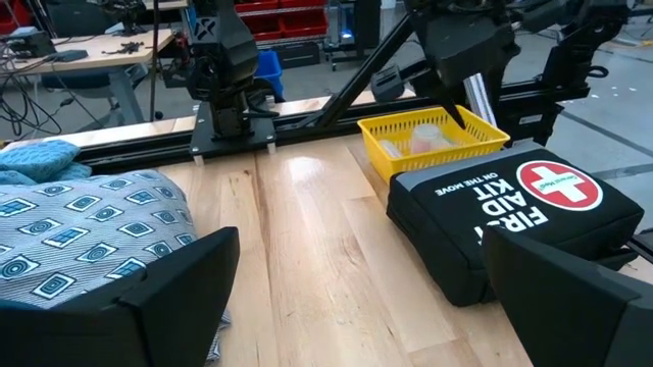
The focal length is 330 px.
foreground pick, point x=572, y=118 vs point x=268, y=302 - Point x=268, y=302
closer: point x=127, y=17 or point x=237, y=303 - Point x=237, y=303
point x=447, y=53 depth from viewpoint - 26.6 cm
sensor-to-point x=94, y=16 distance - 218.1 cm
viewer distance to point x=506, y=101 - 56.1 cm
